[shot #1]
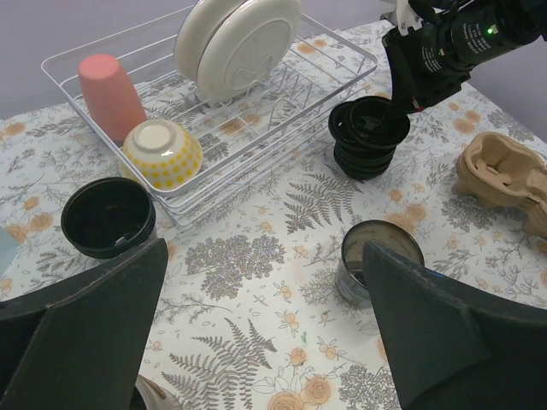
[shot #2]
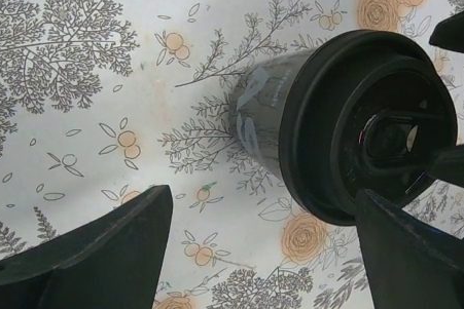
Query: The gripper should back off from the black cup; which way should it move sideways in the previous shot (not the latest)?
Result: right
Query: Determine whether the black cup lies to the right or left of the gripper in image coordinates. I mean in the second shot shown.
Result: right
